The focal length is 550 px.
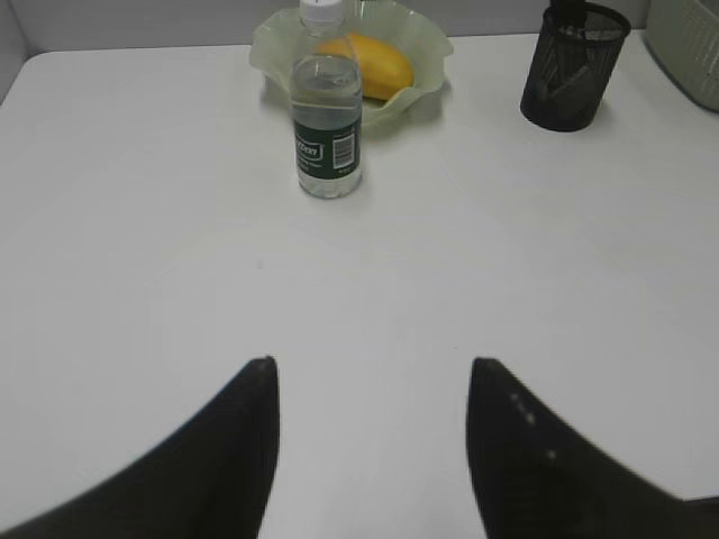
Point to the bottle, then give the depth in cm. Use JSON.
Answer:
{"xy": [327, 107], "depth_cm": 43.7}

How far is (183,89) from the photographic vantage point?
24.40 inches

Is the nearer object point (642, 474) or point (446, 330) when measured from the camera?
point (642, 474)

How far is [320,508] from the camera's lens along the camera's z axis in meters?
0.329

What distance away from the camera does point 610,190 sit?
52.1 cm

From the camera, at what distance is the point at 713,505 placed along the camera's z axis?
1.101 ft

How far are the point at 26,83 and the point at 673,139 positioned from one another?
0.700 metres

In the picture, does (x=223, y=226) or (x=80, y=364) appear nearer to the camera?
(x=80, y=364)

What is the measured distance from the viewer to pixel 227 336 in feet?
1.335

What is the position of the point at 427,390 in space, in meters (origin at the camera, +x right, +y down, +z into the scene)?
(0.047, 0.097, 0.381)

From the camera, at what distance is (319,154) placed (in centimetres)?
46.6

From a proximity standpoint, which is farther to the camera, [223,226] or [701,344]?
[223,226]

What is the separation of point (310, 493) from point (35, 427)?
18.4cm

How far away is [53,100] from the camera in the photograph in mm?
601

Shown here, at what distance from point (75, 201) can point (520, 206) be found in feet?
1.314

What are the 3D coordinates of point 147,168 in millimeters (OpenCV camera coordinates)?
(-202, -77, 530)

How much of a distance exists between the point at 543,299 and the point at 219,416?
0.382m

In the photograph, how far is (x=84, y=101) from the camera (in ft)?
1.971
